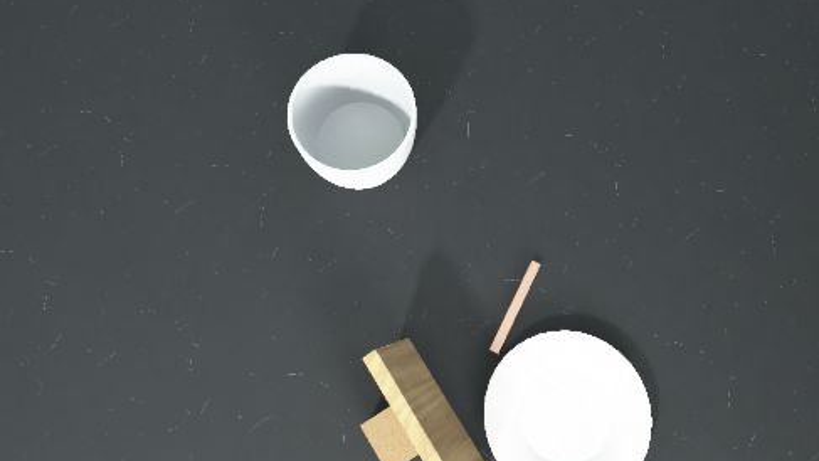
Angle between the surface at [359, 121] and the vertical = 90°
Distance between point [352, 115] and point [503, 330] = 26.9 cm
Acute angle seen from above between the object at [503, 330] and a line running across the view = 63°
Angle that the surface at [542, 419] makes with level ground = 0°
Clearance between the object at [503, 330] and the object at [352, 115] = 15.8 cm
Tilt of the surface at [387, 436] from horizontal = 0°
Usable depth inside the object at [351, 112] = 8.8 cm
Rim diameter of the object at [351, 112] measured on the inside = 11.2 cm
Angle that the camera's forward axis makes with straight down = 12°
